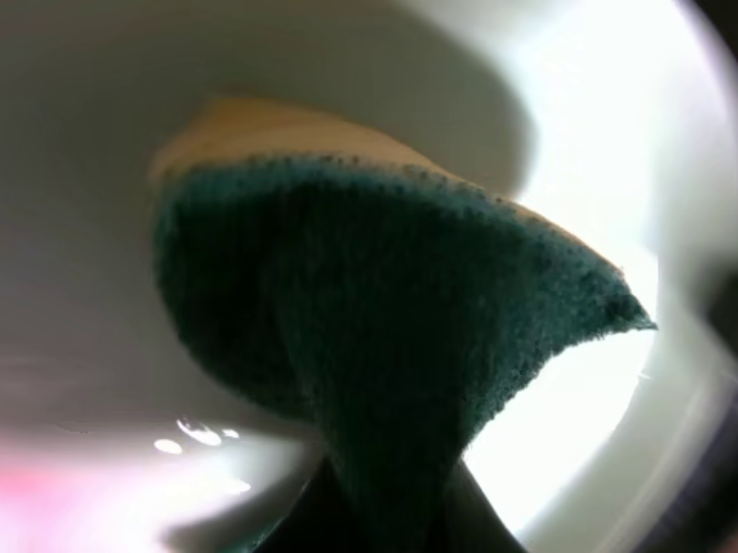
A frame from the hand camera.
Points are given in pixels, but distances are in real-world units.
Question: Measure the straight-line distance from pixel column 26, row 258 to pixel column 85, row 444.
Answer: around 1.4 inches

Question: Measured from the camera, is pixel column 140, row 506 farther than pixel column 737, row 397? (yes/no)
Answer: no

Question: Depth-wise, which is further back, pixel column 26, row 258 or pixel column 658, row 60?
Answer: pixel column 658, row 60

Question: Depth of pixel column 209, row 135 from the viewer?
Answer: around 2.9 inches

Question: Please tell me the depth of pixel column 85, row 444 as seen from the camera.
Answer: around 3.4 inches

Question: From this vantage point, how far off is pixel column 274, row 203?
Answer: around 2.9 inches

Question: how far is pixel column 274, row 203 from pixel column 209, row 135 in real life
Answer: around 0.5 inches

